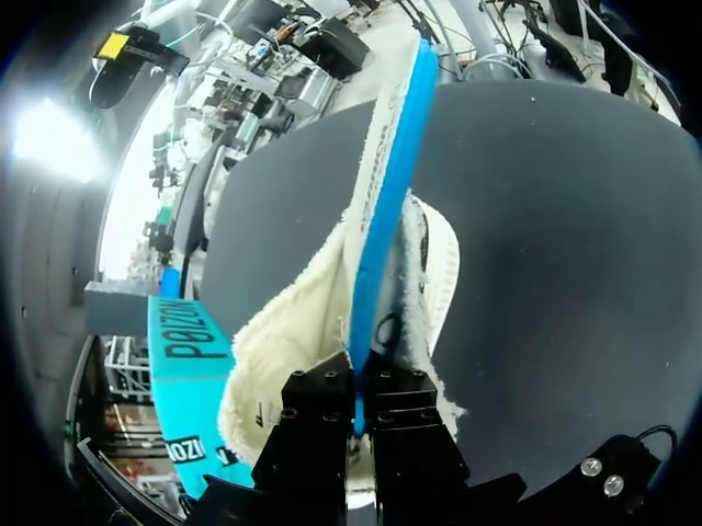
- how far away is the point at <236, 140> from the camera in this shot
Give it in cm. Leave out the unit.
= 239.5
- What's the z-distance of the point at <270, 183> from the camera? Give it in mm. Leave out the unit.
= 342
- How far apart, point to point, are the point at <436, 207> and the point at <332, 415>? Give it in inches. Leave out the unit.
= 5.9
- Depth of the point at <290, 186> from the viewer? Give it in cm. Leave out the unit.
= 29.7
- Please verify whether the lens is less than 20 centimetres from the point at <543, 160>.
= yes
